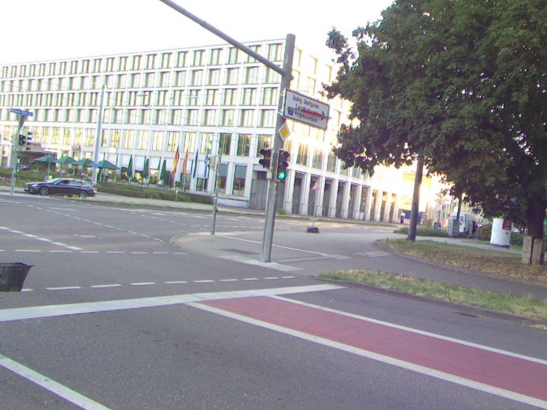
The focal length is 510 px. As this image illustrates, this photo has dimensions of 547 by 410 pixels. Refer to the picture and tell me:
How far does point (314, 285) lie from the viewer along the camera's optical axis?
11512mm

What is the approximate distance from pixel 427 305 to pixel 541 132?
6.54m

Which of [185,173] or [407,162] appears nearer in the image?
[407,162]

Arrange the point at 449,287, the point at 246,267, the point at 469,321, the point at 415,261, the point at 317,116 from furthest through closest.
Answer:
the point at 415,261, the point at 317,116, the point at 246,267, the point at 449,287, the point at 469,321

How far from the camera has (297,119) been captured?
14697 millimetres

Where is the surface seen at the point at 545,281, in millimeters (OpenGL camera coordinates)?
(8356, -2261, -14420)

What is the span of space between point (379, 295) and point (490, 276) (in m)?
6.21

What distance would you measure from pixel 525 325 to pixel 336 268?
6.32 metres

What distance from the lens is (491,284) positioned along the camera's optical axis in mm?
13970

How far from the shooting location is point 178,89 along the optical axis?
8341 centimetres

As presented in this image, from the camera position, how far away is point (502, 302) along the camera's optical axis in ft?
34.6

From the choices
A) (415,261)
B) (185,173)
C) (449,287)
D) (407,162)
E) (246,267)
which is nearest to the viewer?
(449,287)

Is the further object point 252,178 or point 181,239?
point 252,178

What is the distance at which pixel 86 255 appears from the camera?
1241 centimetres

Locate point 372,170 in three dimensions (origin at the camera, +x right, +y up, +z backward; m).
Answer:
(3.66, 1.22, -18.36)

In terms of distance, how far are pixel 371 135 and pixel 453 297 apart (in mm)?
8680

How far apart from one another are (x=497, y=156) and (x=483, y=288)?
141 inches

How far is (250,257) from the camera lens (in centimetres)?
1588

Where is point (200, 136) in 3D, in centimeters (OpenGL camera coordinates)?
(-1064, 988, -7955)

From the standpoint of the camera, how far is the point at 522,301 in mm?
11419

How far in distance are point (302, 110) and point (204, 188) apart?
55491mm

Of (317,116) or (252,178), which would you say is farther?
(252,178)

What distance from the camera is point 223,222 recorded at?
29639 mm
